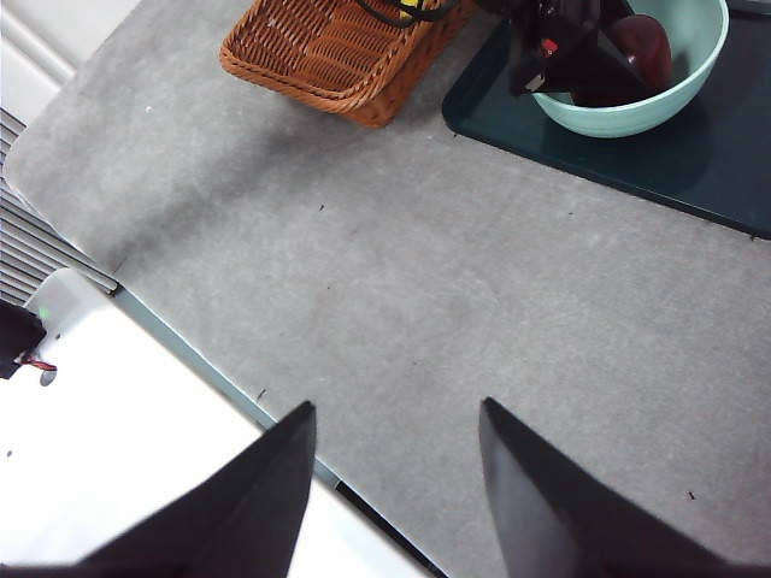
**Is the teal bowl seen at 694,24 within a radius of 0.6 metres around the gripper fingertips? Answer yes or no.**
yes

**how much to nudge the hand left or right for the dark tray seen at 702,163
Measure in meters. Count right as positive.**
0.190

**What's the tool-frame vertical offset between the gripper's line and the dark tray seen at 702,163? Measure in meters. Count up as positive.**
0.022

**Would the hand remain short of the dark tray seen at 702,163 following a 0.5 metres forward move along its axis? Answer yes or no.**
no

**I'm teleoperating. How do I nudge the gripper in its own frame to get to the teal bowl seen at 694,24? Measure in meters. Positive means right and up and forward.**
(0.185, 0.102, 0.270)

